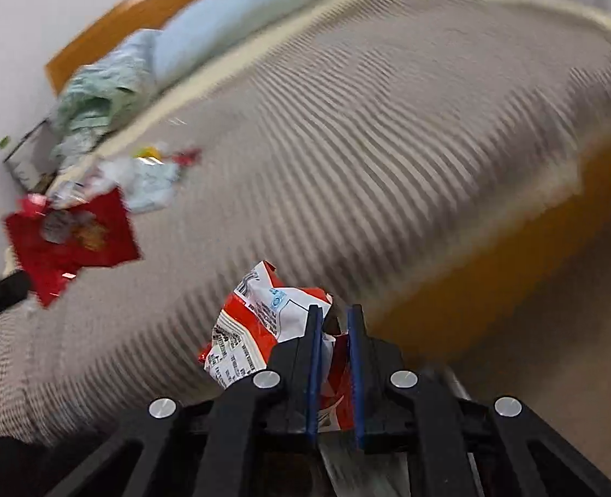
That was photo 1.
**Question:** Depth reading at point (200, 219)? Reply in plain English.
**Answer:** It's about 0.380 meters away.

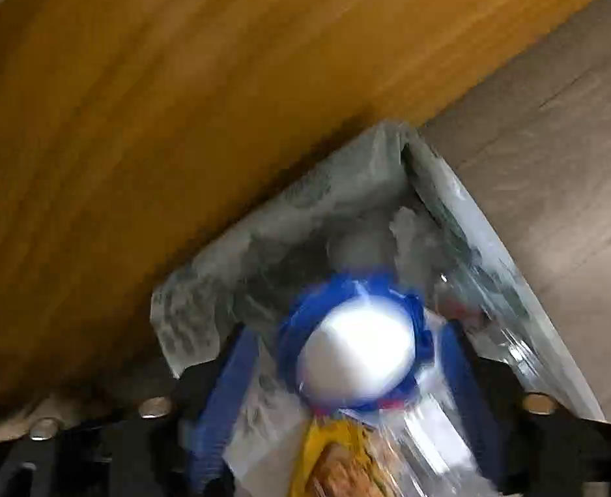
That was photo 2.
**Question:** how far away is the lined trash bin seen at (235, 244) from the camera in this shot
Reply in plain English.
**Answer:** Roughly 0.230 meters from the viewpoint.

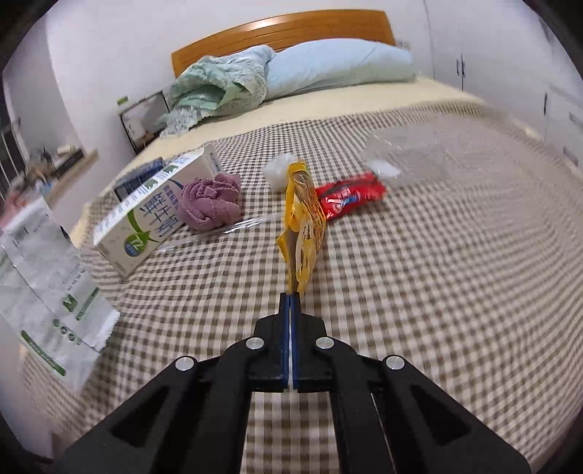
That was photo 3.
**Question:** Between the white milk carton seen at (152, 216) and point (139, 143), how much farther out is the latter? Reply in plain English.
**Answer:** 1.087 meters, approximately.

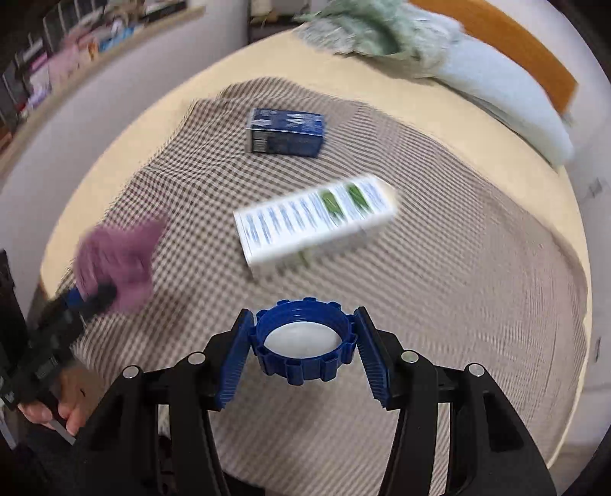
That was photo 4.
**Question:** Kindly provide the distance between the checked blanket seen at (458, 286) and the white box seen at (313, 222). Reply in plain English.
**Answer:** They're about 0.275 meters apart.

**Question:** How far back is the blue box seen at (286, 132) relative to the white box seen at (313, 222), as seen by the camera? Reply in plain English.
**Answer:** The blue box seen at (286, 132) is farther by 0.070 meters.

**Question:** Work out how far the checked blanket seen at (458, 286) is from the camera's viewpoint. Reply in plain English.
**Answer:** Looks like 0.330 meters.

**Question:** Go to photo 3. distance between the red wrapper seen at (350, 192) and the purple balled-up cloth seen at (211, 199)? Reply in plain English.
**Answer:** Approximately 0.170 meters.

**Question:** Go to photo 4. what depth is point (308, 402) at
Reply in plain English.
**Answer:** About 0.250 meters from the camera.

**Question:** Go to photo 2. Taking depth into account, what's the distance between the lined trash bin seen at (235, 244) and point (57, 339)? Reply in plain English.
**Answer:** Straight line: 0.162 meters.

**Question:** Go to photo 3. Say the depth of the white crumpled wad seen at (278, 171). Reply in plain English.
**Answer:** Roughly 0.298 meters.

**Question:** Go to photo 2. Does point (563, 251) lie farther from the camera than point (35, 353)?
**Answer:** yes

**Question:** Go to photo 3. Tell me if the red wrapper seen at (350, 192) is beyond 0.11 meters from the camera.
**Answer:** yes

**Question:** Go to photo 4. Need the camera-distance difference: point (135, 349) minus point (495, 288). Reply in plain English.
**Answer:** About -0.086 meters.

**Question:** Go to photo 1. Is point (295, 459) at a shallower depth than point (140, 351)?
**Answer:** no

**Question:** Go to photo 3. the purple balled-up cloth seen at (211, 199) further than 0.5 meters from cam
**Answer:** no

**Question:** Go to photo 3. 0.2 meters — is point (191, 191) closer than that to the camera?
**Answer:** no

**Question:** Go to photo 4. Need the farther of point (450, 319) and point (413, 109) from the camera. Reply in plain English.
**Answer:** The more distant is point (413, 109).

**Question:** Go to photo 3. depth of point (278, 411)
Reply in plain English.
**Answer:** The depth is 0.127 meters.

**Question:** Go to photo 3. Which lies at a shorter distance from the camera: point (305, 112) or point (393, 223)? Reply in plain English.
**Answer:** Pretty sure it's point (393, 223).

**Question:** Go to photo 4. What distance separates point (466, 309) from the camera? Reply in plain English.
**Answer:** Looks like 0.316 meters.

